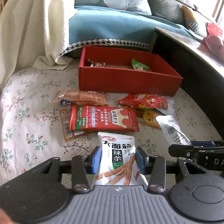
**Question:** Camera distance of the white pack near (117, 155)? I need it in mm.
**Answer:** 133

**Question:** Camera distance of the red box near (127, 80)? I need it in mm.
**Answer:** 307

**Question:** Camera distance of point (207, 135)? I need it in mm.
**Answer:** 282

**Question:** Camera distance of point (86, 31)? I need it in mm.
**Answer:** 347

**Question:** Camera distance of point (156, 44)? I need it in mm.
**Answer:** 467

**Question:** Camera distance of point (18, 70)? I need it in mm.
**Answer:** 347

**Question:** Would you say point (100, 52) sits under 200 mm away from the camera?
**Answer:** no

